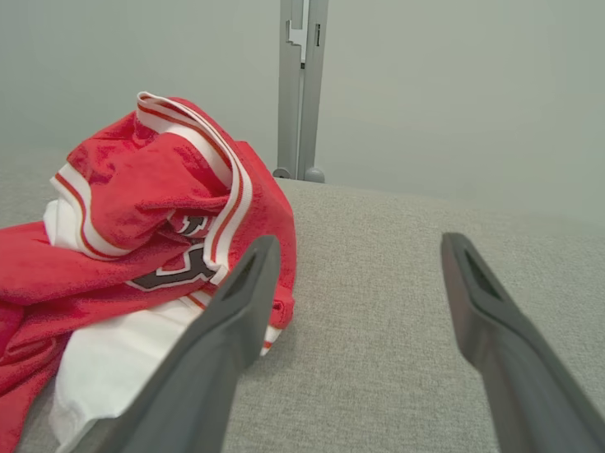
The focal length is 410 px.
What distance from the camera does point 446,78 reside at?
2.209 feet

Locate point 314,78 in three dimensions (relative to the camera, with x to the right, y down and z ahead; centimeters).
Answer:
(2.3, -26.4, 71.7)

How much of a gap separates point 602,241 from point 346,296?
31.6 cm

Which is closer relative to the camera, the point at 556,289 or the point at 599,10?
the point at 556,289

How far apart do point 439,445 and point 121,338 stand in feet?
0.57

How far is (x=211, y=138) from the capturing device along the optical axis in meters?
0.25

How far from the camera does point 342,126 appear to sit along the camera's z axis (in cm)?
75.3

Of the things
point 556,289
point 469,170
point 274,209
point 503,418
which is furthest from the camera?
point 469,170

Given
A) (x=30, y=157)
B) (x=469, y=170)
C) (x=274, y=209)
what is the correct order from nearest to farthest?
1. (x=274, y=209)
2. (x=30, y=157)
3. (x=469, y=170)

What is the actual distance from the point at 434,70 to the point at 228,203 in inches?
22.35

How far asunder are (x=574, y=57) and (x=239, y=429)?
2.419ft

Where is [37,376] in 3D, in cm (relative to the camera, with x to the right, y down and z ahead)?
(-13.0, 7.5, 21.4)

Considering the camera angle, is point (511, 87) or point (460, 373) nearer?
point (460, 373)

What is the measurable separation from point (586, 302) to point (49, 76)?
2.971ft

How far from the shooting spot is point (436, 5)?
621mm

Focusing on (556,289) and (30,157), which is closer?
(556,289)

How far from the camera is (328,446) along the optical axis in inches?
8.00

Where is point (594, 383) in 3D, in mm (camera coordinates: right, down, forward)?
(186, 101, 241)

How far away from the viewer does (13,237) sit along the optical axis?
0.817 ft

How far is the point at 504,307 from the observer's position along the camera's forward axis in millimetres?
76

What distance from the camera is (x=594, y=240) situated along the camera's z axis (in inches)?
15.85

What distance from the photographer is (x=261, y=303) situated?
3.66 inches

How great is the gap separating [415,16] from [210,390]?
704 millimetres
